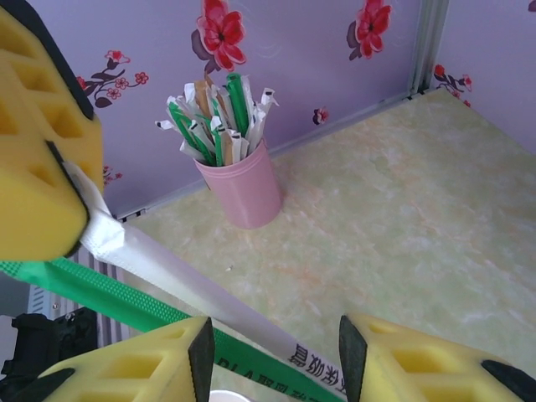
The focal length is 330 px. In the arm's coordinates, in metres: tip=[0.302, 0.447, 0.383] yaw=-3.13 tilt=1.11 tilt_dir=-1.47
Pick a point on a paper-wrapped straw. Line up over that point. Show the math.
Paper-wrapped straw: at (167, 280)
Going straight down, the gripper lands at: (276, 329)
Error right in the image ≈ -0.022 m
Error up in the image ≈ 0.005 m
Image right, in the arm's axes = (cos(yaw), sin(yaw)) = (cos(-3.13), sin(-3.13)) = (-1.000, -0.012)
Image up, in the arm's axes = (-sin(yaw), cos(yaw)) = (0.012, -1.000)
Move = error right × image right + error up × image up = -0.022 × (-1.000, -0.012) + 0.005 × (0.012, -1.000) = (0.022, -0.005) m
New position = tip + move = (0.302, 0.447) + (0.022, -0.005) = (0.324, 0.442) m
Distance to move = √(0.022² + (-0.005)²) = 0.023 m
Lined up before the move (within 0.02 m)? 0.023 ≥ 0.02, so no
